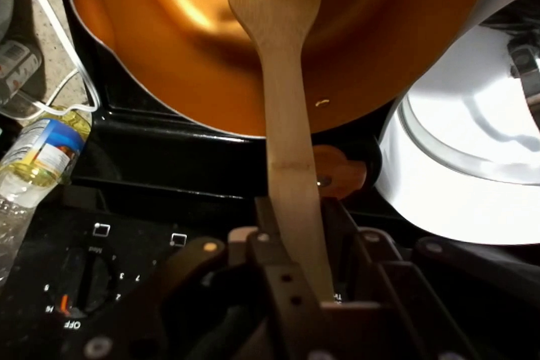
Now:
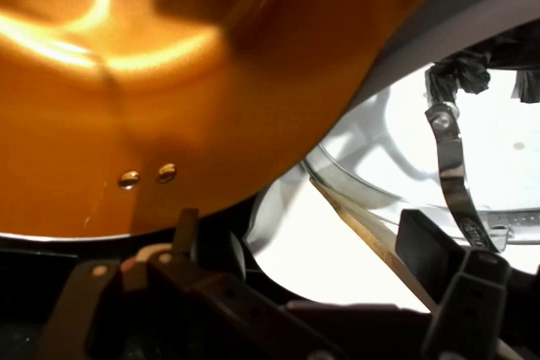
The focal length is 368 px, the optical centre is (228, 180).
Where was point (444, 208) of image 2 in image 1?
[526, 164]
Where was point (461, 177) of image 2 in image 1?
[539, 100]
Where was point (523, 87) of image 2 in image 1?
out of view
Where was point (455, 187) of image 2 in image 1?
[535, 109]
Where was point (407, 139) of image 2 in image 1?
[490, 105]
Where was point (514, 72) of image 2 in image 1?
out of view
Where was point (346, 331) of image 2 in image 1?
on the gripper
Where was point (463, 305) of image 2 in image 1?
on the gripper
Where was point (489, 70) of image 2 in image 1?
out of view
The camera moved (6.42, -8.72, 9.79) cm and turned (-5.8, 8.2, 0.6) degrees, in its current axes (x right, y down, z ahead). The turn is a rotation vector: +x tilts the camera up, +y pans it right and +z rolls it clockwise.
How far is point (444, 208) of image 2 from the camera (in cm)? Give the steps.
Same point in image 1: (526, 164)
Lens distortion: small
With the camera's turn undone = (526, 164) rotated by (5.8, -8.2, -0.6) degrees = (449, 127)
Shift in y = 127 - 208 = -81 px
Pixels from centre = 127 - 180 = -53 px
Depth = (focal length × move down - pixels from centre × move ahead) / shift = (368 × (-8.72) - (-53) × 9.79) / (-81) = (-3208.96 - (-518.87)) / (-81) = -2690.09 / (-81) = 33.2 cm
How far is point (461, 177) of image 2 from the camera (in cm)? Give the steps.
Same point in image 1: (539, 100)
Lens distortion: small
With the camera's turn undone = (539, 100) rotated by (5.8, -8.2, -0.6) degrees = (464, 67)
Shift in y = 67 - 177 = -110 px
Pixels from centre = 67 - 180 = -113 px
Depth = (focal length × move down - pixels from centre × move ahead) / shift = (368 × (-8.72) - (-113) × 9.79) / (-110) = (-3208.96 - (-1106.27)) / (-110) = -2102.69 / (-110) = 19.1 cm
